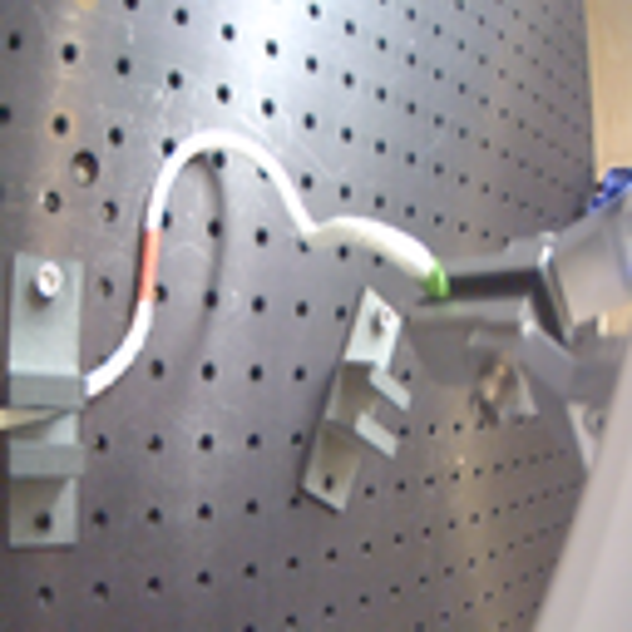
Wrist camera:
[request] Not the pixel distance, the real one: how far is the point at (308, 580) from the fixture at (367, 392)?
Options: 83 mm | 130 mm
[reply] 83 mm
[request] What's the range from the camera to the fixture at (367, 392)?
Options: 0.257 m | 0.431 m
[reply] 0.257 m
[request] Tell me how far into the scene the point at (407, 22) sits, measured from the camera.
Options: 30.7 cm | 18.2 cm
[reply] 30.7 cm
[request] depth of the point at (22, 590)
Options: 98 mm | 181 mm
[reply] 181 mm
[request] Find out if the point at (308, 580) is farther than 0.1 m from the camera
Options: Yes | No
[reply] Yes
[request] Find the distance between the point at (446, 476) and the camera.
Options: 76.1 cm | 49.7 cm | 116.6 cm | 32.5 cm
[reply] 32.5 cm
